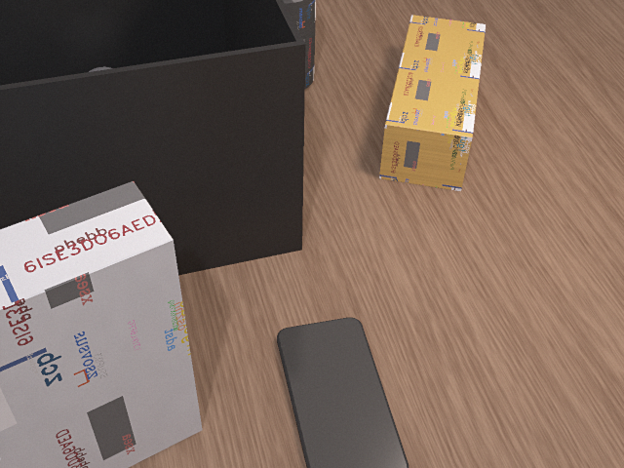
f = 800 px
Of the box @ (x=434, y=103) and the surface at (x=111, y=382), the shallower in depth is the surface at (x=111, y=382).
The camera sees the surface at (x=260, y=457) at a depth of 0.595 meters.
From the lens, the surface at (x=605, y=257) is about 0.741 meters away.
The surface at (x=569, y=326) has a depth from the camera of 0.685 meters.
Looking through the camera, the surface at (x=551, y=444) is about 0.607 meters away.
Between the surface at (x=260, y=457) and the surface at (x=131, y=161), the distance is 0.243 meters.
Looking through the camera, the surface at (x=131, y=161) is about 0.610 meters away.
